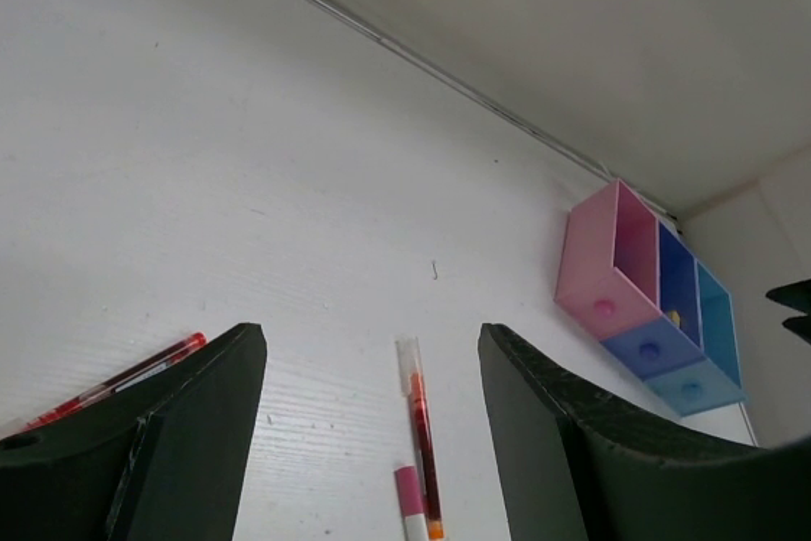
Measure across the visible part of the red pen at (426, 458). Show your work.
Actual size: about 14.2 cm
Endpoints: (405, 336), (441, 539)
Size in the image = sqrt((441 - 405)^2 + (539 - 336)^2) = 206 px
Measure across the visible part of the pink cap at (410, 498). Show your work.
Actual size: about 2.9 cm
Endpoints: (404, 468), (414, 515)
Size in the image = sqrt((414 - 404)^2 + (515 - 468)^2) = 48 px
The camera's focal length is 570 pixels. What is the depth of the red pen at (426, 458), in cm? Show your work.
Depth = focal length * actual size / size in the image = 570 * 14.2 / 206 = 39.3 cm
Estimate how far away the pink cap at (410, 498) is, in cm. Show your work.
Depth = focal length * actual size / size in the image = 570 * 2.9 / 48 = 34.4 cm
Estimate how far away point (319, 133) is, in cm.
47.5
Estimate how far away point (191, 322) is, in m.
0.331
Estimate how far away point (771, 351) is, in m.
0.802
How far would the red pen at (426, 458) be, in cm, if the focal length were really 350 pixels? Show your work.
Depth = focal length * actual size / size in the image = 350 * 14.2 / 206 = 24.1 cm
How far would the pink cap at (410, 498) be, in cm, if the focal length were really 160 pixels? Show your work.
Depth = focal length * actual size / size in the image = 160 * 2.9 / 48 = 9.7 cm
